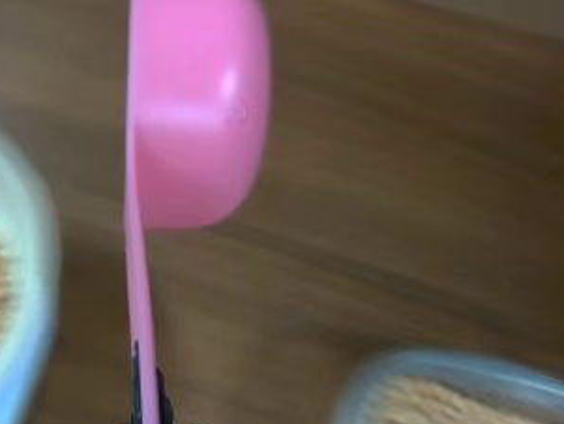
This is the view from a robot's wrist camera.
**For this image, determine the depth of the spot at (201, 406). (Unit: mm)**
It's roughly 349mm from the lens.

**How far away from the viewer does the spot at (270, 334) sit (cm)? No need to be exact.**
Its depth is about 38cm.

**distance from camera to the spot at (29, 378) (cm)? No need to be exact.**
32cm from the camera.

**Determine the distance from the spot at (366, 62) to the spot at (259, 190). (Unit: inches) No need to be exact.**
Straight line: 5in.

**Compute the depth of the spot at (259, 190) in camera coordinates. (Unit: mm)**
Estimated at 413mm.

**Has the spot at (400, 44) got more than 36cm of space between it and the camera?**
yes

